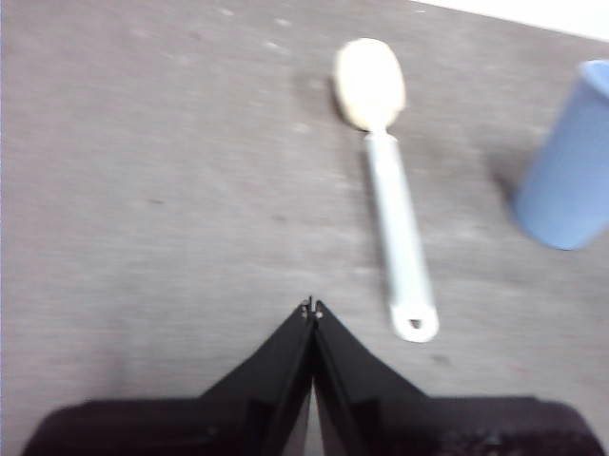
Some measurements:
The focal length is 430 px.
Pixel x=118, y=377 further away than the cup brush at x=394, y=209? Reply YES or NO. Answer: NO
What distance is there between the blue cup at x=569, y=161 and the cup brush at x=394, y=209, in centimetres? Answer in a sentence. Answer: The distance of the blue cup at x=569, y=161 from the cup brush at x=394, y=209 is about 11.1 centimetres.
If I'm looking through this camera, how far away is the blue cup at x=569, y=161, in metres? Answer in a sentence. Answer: Seen from the camera, the blue cup at x=569, y=161 lies at a depth of 0.268 metres.
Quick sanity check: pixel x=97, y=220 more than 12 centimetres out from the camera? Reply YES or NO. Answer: YES
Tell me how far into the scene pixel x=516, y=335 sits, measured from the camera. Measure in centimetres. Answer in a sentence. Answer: The distance between the lens and pixel x=516, y=335 is 23.8 centimetres.
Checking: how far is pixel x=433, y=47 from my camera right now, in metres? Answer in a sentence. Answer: The camera sees pixel x=433, y=47 at a depth of 0.545 metres.
